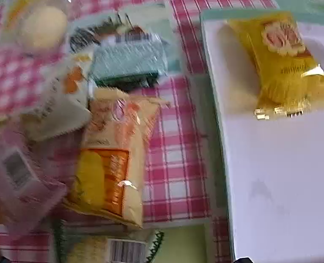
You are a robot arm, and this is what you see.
Which has more distance from the camera: the point at [4, 39] or the yellow packet seen at [284, 62]? The point at [4, 39]
From this vantage point, how far off is the point at [191, 55], in mm? 238 mm
What's the range from the camera to the point at [251, 64], in mm? 220 mm
The point at [30, 246] — depth, in mm? 174 mm
How far is the point at [238, 134] from me, looking through this camera, in mm? 193 mm
Determine whether the point at [62, 250] is positioned at a distance of less than 280 mm from the camera. (yes/no) Yes
